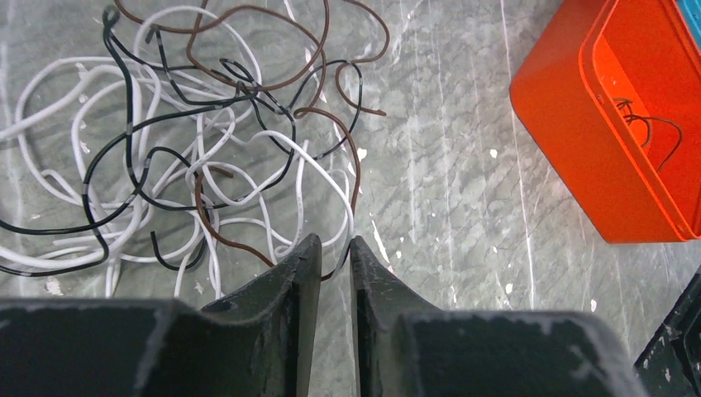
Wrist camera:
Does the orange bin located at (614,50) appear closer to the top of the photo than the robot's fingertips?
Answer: yes
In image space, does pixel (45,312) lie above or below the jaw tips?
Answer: below
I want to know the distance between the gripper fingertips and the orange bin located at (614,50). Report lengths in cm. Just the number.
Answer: 39.2
